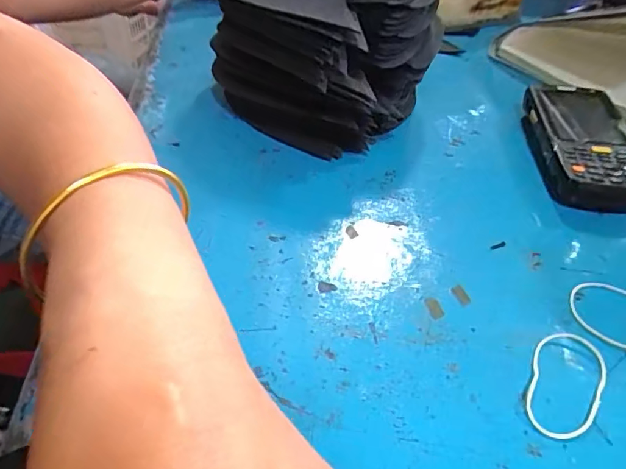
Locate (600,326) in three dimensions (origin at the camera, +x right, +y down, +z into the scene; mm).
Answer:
(169, 54, 279)

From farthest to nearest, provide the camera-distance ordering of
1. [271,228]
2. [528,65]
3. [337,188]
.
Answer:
[528,65] → [337,188] → [271,228]

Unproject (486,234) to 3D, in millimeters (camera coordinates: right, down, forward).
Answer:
(120, 0, 327)

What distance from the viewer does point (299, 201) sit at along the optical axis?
0.349 meters

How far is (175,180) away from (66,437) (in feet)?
0.316

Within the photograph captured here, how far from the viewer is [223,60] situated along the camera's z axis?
0.402m

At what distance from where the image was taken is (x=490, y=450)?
8.76 inches

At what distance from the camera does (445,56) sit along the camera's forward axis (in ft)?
1.858

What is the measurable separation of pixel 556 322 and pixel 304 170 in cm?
20.5

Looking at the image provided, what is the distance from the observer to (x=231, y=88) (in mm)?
402

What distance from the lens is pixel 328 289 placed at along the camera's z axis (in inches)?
11.28

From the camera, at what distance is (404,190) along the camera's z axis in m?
0.362

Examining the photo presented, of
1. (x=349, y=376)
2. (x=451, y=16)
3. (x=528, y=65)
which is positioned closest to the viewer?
(x=349, y=376)

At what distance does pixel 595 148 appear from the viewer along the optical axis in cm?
37.1

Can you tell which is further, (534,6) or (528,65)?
(534,6)

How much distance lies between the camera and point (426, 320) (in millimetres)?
274

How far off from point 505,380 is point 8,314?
130.5 centimetres

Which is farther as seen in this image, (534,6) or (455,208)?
(534,6)

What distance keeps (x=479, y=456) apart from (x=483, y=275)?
117 mm

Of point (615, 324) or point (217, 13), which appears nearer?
point (615, 324)

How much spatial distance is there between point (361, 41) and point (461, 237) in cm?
15.4

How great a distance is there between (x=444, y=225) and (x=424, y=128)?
14.3 centimetres

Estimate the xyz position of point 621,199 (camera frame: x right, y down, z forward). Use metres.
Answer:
(0.225, -0.026, 0.348)
